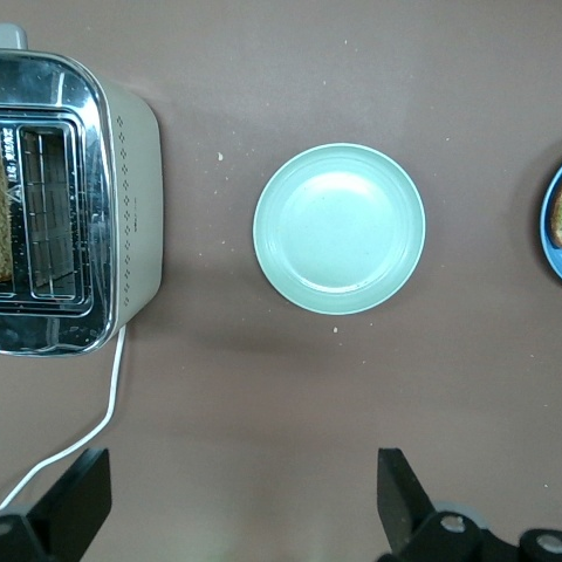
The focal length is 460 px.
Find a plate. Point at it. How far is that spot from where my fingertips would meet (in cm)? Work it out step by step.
Where the fingertips would meet: pixel (246, 457), depth ≈ 16.4 cm
Plate: pixel (338, 228), depth ≈ 54.3 cm
Ahead = object depth - fingertip depth = 54.3 - 16.4 = 37.9 cm
Right of the fingertips ≈ 8.7 cm
Down from the fingertips ≈ -13.1 cm
Straight-line distance = √(ahead² + right² + down²) = √(37.9² + 8.7² + (-13.1)²) = 41.0 cm
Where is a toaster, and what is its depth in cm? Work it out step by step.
Position in the image: (74, 137)
Edge pixels: (33, 52), (49, 355)
Size in pixels = √((49 - 33)² + (355 - 52)²) = 303 px
Real size ≈ 24.3 cm
Distance = focal length × real size / size in pixels = 460 × 24.3 / 303 = 36.9 cm
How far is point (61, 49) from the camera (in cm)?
50.3
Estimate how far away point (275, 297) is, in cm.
56.9
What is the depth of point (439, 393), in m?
0.598
